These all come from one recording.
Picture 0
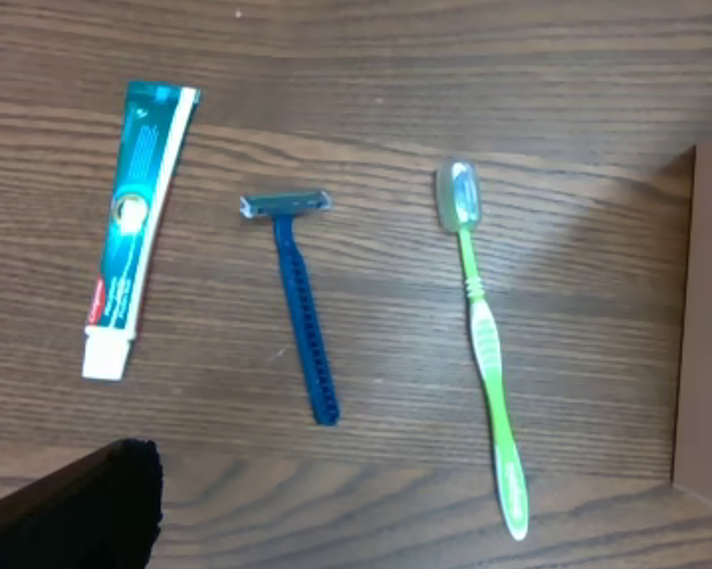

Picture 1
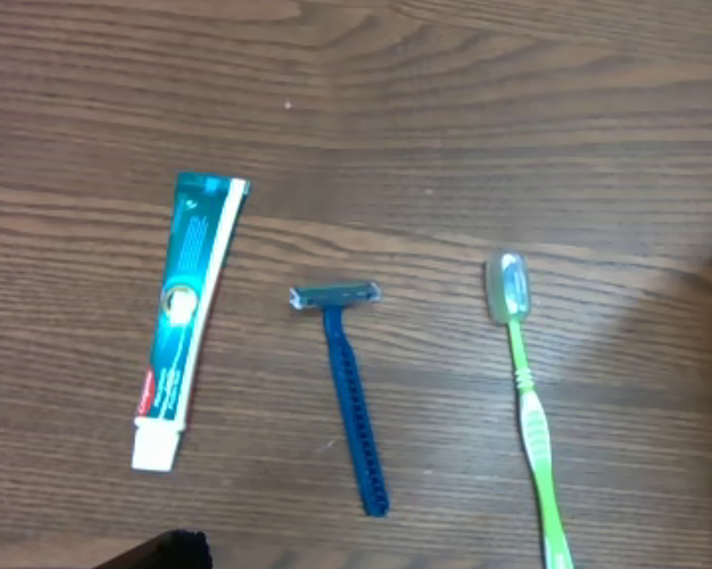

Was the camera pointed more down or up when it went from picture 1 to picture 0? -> down
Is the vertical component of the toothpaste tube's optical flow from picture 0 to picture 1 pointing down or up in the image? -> down
